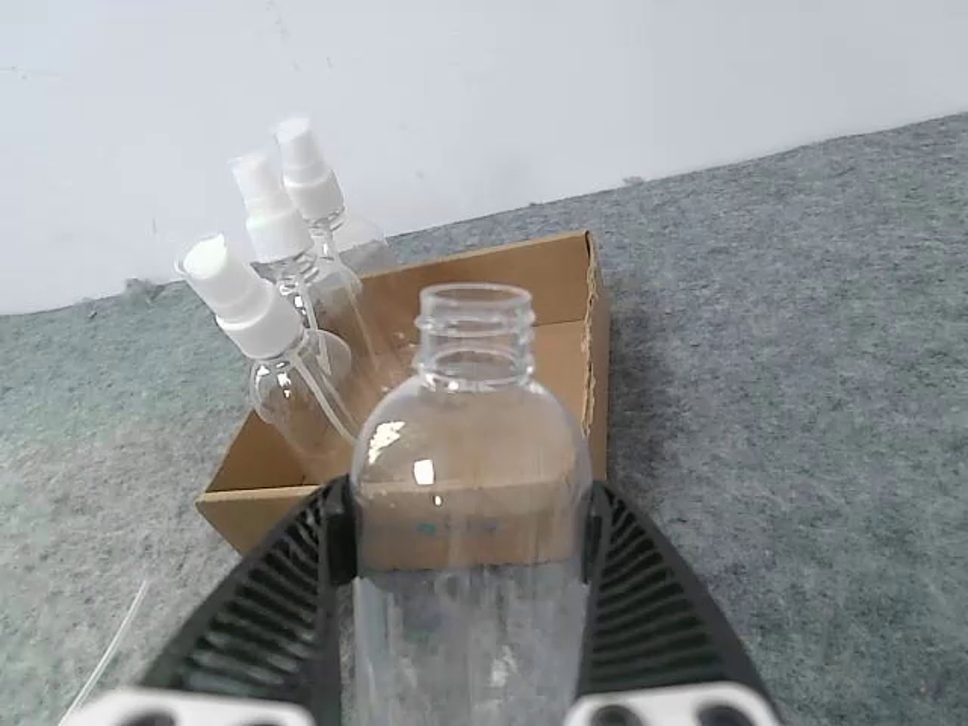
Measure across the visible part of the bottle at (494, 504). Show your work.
True size ≈ 4.1 cm
Edge pixels: (356, 504), (586, 504)
Size in pixels = 586 - 356 = 230 px
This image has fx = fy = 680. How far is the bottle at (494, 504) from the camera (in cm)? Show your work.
Distance from the camera = focal length * true size / size in pixels = 680 * 4.1 / 230 = 12.1 cm
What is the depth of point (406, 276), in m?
0.361
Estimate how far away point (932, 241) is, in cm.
32.8
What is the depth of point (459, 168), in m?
0.472
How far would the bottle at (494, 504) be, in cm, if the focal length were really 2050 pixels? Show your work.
Distance from the camera = focal length * true size / size in pixels = 2050 * 4.1 / 230 = 36.5 cm
